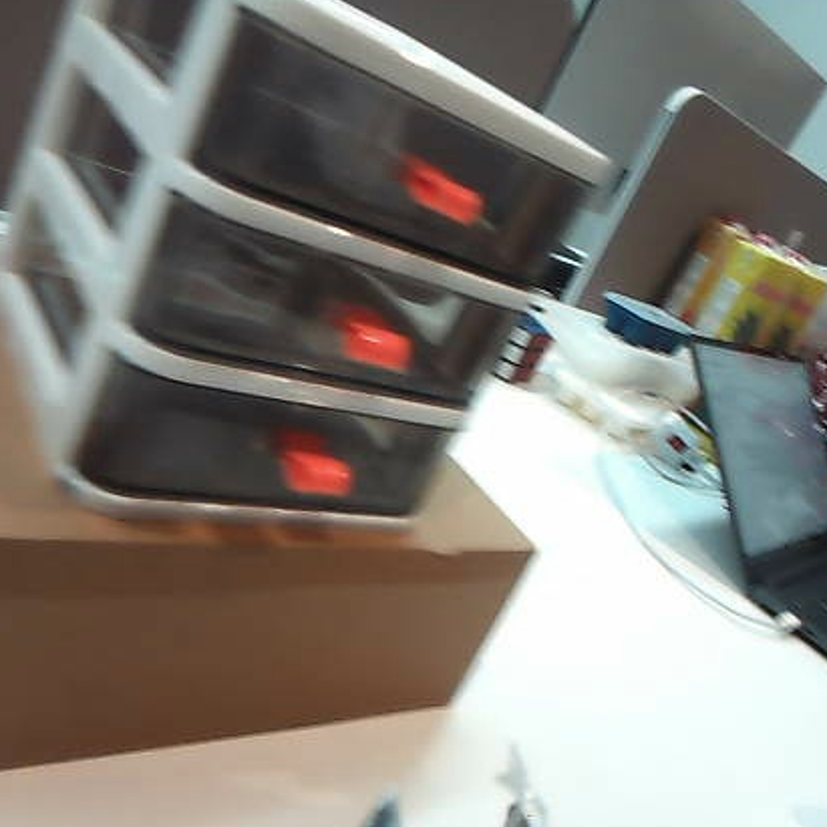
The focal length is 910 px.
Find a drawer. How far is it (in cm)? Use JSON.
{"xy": [161, 439], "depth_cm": 28.3}
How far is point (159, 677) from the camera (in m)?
0.316
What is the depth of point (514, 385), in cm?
95.7
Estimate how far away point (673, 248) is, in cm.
114.0
